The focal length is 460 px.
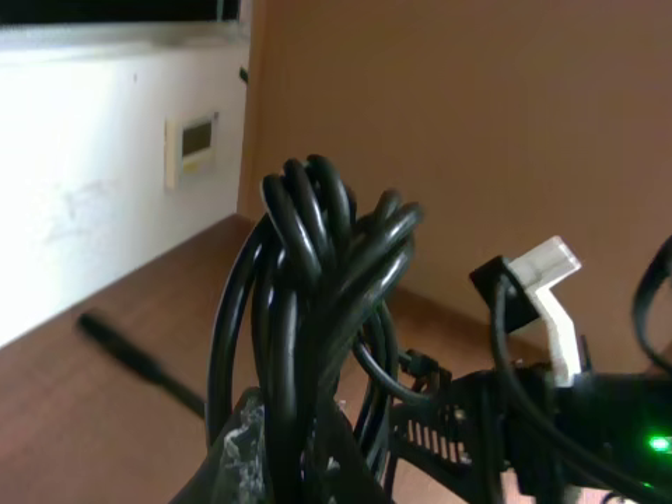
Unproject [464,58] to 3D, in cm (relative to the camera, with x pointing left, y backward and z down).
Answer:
(-19.4, -71.2, -29.7)

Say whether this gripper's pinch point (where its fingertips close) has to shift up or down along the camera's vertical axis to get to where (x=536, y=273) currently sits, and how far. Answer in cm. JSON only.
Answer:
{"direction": "up", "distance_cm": 2.2}

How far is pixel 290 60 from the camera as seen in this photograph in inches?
33.20

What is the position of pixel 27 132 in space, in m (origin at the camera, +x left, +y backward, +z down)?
(0.372, -0.514, -0.145)

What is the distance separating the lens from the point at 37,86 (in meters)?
0.505

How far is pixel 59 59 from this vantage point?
0.520 meters

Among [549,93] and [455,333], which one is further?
[455,333]

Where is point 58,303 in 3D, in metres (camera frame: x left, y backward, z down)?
(0.426, -0.659, 0.078)

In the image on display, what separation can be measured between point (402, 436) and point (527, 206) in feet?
1.936

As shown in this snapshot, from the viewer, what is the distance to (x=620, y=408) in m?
0.221

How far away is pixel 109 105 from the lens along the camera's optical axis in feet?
2.007

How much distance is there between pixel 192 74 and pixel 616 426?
2.437 feet

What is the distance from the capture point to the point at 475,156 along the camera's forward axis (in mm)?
765

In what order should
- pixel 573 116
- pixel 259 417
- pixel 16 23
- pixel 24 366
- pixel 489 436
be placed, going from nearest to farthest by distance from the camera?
1. pixel 259 417
2. pixel 489 436
3. pixel 16 23
4. pixel 24 366
5. pixel 573 116

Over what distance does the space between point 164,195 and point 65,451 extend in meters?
0.447

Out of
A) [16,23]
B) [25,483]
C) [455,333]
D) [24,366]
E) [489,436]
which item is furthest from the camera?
[455,333]

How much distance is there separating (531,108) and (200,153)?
0.558m

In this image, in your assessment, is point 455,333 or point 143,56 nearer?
point 143,56

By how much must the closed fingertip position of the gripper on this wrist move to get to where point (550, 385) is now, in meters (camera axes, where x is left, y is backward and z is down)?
(-0.113, -0.135, 0.031)

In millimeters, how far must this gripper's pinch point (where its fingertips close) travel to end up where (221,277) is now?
770

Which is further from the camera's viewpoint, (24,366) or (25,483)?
(24,366)

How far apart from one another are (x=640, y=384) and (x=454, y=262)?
641mm

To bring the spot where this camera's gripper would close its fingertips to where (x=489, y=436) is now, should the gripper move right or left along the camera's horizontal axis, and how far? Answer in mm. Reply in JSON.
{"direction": "right", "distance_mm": 83}

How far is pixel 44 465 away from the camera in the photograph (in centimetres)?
47.7

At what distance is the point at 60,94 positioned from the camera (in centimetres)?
53.7

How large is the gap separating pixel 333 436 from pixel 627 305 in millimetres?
818

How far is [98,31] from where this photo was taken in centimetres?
58.9
